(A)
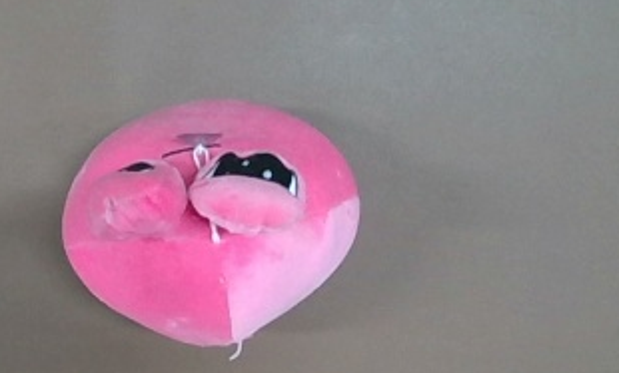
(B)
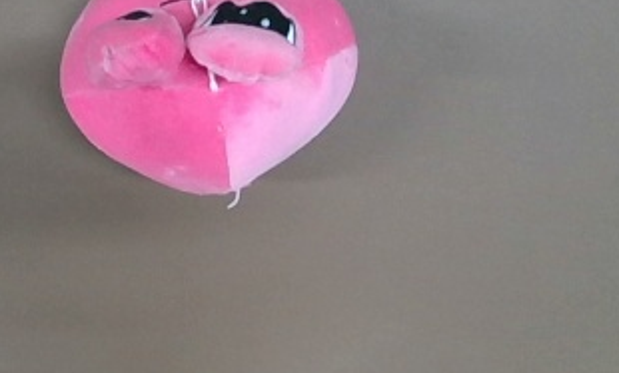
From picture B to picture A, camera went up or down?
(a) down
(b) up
(b) up
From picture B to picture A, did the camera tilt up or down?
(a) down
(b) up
(b) up
